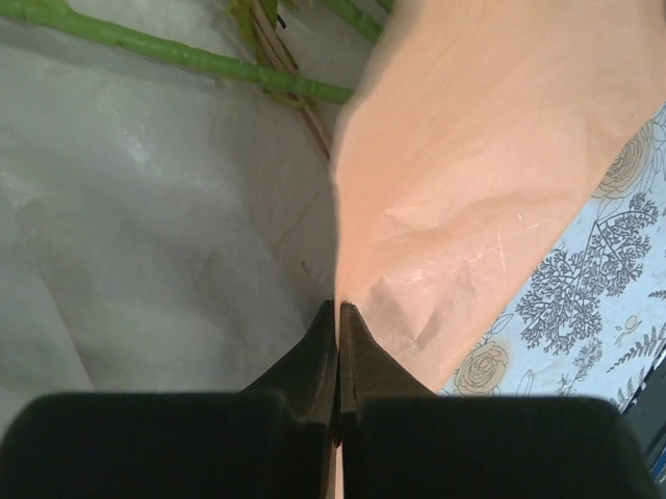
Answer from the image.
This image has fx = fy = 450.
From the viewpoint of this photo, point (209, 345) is 0.139 m away.
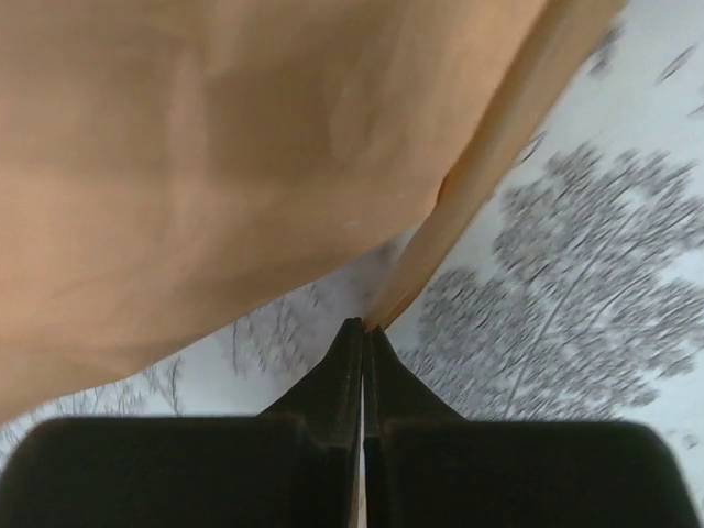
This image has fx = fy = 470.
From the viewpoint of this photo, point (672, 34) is 0.090 m away.
